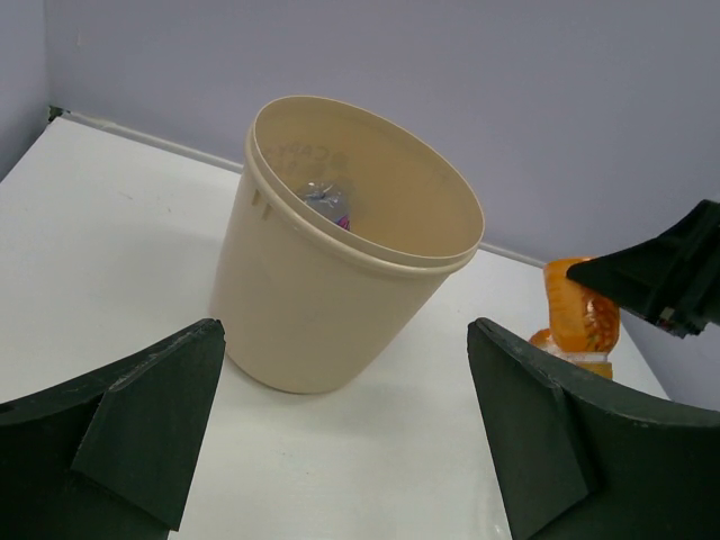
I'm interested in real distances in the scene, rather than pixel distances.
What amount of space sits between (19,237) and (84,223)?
0.068 meters

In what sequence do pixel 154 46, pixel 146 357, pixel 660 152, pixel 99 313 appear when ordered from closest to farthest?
pixel 146 357 → pixel 99 313 → pixel 154 46 → pixel 660 152

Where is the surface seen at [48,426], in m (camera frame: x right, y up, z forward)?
(-0.048, -0.023, 0.066)

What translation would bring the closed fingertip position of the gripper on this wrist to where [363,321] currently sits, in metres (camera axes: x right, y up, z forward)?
(0.006, -0.023, 0.239)

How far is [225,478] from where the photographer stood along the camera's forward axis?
399mm

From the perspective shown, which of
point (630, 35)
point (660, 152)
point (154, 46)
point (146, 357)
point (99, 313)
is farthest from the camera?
point (660, 152)

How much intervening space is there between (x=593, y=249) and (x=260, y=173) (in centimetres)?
88.4

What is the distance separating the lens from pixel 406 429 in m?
0.520

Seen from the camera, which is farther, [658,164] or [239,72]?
[658,164]

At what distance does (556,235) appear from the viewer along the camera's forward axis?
37.37 inches

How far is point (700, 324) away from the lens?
350 millimetres

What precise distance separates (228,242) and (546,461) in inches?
14.68

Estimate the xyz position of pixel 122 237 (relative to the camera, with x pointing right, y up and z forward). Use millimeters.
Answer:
(-294, 47, 534)

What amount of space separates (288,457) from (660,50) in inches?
31.56

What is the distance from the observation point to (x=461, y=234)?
1.450 feet

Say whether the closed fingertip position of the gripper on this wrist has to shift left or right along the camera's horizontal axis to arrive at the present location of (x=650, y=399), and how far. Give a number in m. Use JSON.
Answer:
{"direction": "right", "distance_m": 0.058}

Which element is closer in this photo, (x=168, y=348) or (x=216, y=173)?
(x=168, y=348)

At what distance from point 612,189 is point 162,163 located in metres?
0.829

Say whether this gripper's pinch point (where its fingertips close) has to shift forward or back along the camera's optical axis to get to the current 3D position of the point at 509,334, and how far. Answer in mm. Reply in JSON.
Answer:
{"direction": "back", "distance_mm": 26}

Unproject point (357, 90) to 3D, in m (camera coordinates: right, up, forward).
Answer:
(-0.010, 0.293, 0.691)

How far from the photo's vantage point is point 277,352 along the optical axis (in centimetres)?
42.9

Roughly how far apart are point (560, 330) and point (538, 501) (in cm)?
35.3

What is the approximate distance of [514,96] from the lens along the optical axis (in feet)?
2.357

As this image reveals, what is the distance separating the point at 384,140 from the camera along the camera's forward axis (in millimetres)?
501

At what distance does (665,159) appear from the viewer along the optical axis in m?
0.830

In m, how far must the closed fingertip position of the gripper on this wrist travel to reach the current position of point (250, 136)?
0.259
